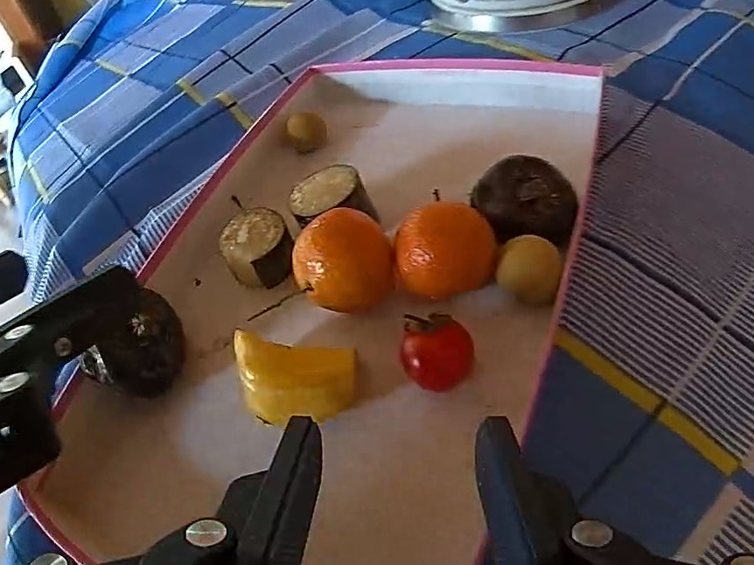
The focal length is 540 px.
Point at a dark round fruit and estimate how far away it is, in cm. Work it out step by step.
Pixel: (522, 195)
Edges: (471, 194), (578, 205)
Apparent size = √((578 - 471)² + (205 - 194)²) = 108 px
True size ≈ 4.5 cm
Depth = focal length × true size / apparent size = 540 × 4.5 / 108 = 22.5 cm
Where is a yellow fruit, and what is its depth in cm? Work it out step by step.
Pixel: (532, 266)
Edges: (520, 301), (539, 237)
Apparent size = √((539 - 520)² + (301 - 237)²) = 67 px
True size ≈ 2.5 cm
Depth = focal length × true size / apparent size = 540 × 2.5 / 67 = 20.1 cm
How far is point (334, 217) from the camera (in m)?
0.210
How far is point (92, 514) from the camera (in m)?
0.195
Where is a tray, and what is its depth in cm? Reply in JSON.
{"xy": [396, 531], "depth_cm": 16.8}
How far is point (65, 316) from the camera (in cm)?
13.0
